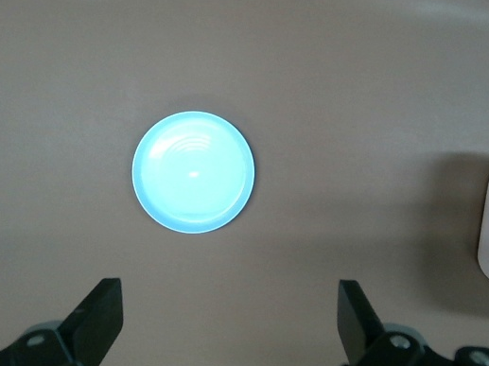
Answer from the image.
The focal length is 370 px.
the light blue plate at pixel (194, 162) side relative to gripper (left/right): Left.
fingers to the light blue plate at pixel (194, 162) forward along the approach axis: 0.410 m.
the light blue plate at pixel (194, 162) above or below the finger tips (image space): Above.
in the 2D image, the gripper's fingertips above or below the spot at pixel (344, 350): Above.
